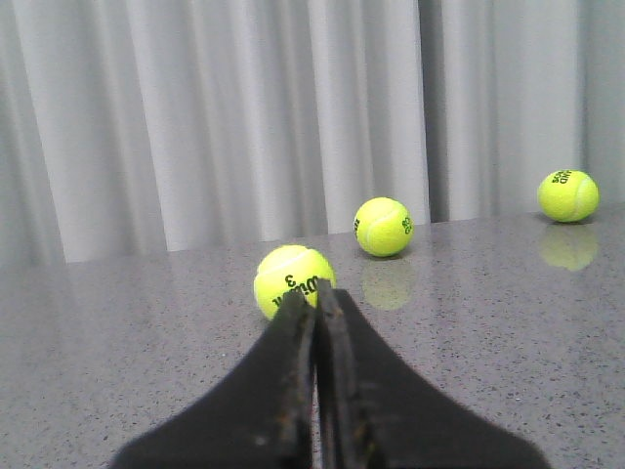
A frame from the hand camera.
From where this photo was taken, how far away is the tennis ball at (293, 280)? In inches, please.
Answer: 14.9
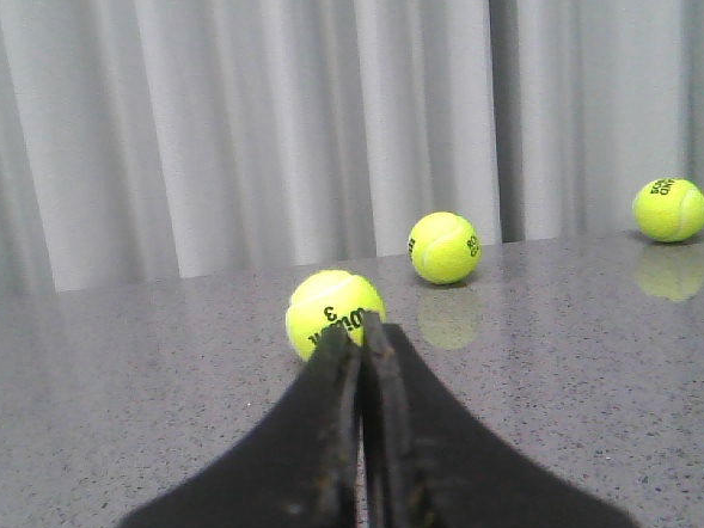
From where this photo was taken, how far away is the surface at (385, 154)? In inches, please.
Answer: 25.6
